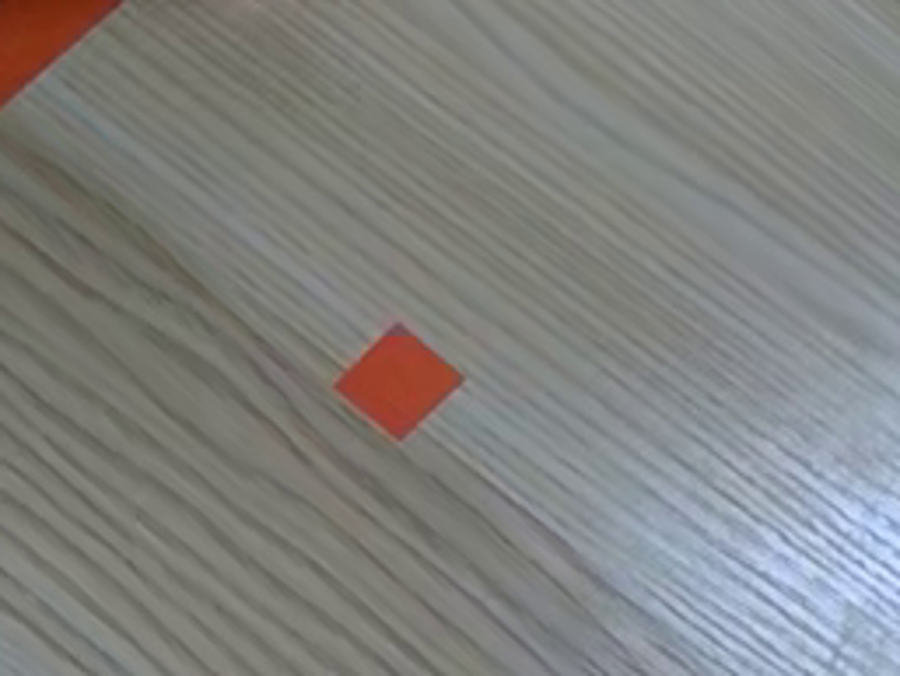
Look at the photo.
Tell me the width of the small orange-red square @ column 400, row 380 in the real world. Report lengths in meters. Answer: roughly 0.020 meters
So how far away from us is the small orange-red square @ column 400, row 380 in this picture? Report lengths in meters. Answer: 0.296 meters.
